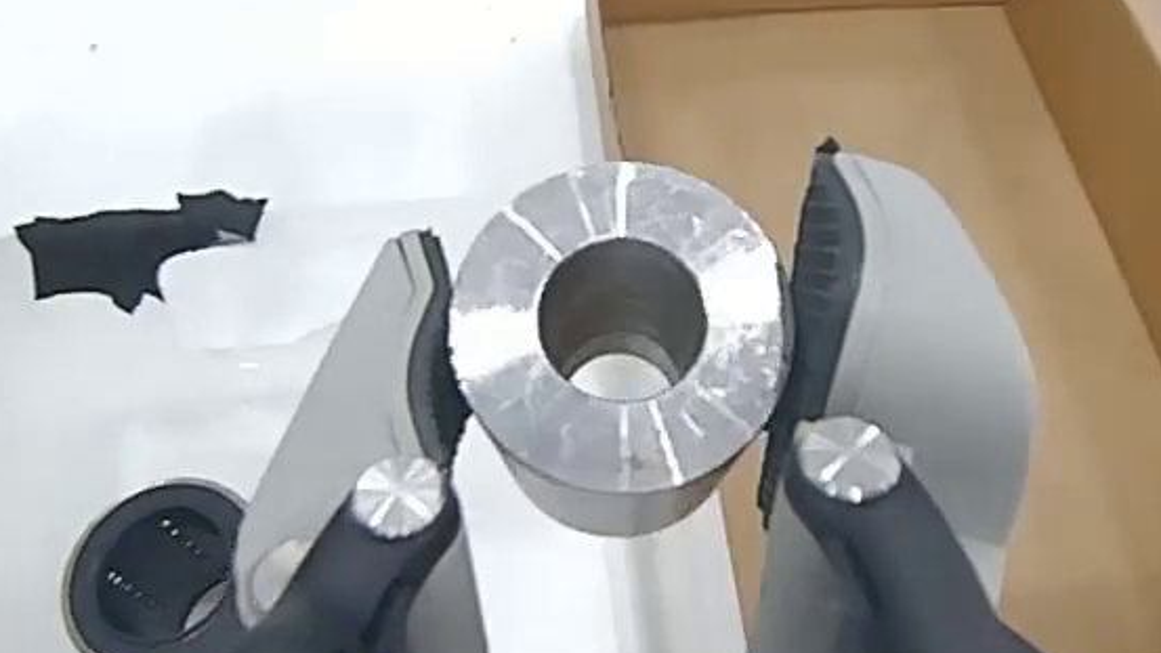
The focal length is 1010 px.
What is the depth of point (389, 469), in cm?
9.0
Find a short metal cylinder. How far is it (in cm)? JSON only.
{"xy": [622, 299], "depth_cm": 12.3}
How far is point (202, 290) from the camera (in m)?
0.30
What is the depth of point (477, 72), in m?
0.45
